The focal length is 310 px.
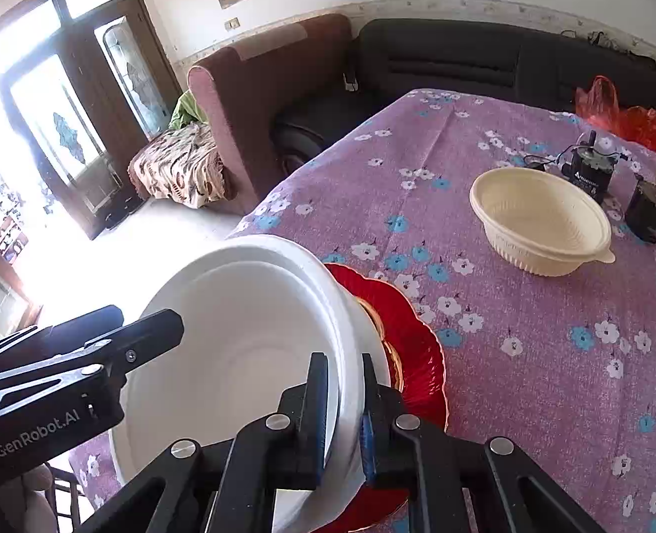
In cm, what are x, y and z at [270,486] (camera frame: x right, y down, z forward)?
(-1.4, 5.2, 5.9)

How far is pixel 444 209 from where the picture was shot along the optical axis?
1.041 feet

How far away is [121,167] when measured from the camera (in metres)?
2.372

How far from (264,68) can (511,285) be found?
1324mm

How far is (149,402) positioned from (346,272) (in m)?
0.167

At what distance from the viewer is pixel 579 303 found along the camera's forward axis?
8.12 inches

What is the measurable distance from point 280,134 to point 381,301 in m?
1.270

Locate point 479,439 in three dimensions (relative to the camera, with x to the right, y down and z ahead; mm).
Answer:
(105, 119, 168)

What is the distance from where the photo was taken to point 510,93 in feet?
3.228

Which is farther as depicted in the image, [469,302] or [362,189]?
[362,189]

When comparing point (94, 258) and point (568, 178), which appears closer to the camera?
point (568, 178)

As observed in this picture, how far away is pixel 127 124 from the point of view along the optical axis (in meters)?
2.254

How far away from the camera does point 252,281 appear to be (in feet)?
0.547

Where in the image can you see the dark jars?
(647,210)

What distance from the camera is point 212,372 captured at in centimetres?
17.5

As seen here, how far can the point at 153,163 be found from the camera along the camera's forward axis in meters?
1.852

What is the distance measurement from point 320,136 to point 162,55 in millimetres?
2529

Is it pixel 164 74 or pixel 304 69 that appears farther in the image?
pixel 164 74
